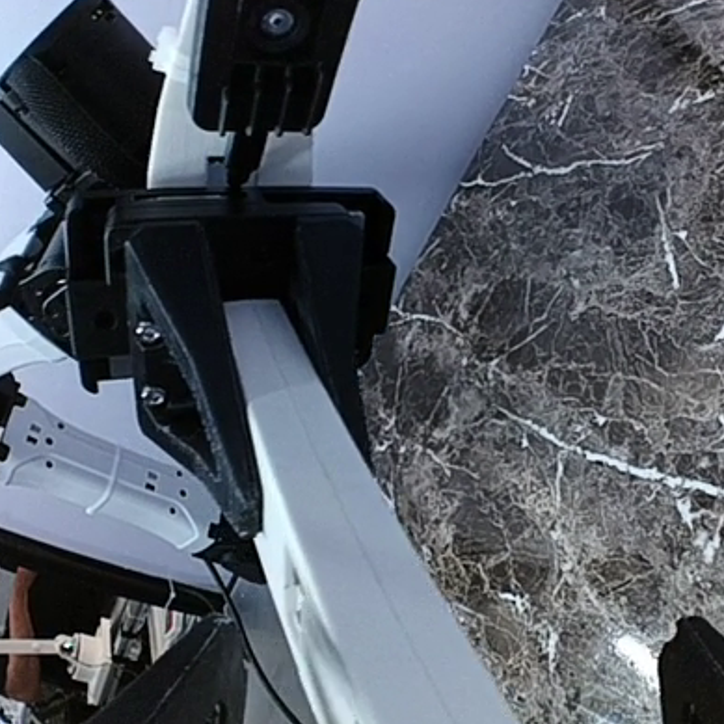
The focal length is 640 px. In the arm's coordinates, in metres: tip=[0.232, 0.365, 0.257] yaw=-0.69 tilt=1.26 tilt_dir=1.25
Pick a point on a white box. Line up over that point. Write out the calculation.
White box: at (341, 572)
Going straight down, the gripper lands at: (455, 654)
Gap right in the image ≈ -0.004 m
Gap up in the image ≈ 0.011 m
Image right, in the arm's axes = (cos(yaw), sin(yaw)) = (cos(-0.69), sin(-0.69)) = (0.771, -0.637)
Image up, in the arm's axes = (-sin(yaw), cos(yaw)) = (0.637, 0.771)
Move = gap right × image right + gap up × image up = -0.004 × (0.771, -0.637) + 0.011 × (0.637, 0.771) = (0.004, 0.011) m
Goal = tip + move = (0.232, 0.365) + (0.004, 0.011) = (0.236, 0.376) m
Distance to move = √(0.004² + 0.011²) = 0.012 m
Lined up to begin with (within 0.02 m)? 0.012 < 0.02, so yes
